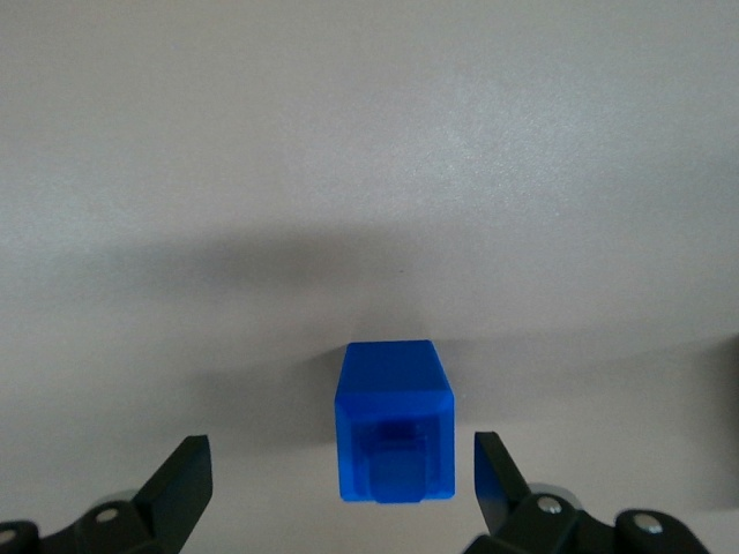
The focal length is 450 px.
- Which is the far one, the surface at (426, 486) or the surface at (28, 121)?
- the surface at (28, 121)
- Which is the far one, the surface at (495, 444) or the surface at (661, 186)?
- the surface at (661, 186)
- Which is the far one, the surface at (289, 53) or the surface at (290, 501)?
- the surface at (290, 501)
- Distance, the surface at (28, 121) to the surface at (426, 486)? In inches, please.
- around 10.1 inches
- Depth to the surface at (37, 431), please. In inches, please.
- around 9.8 inches
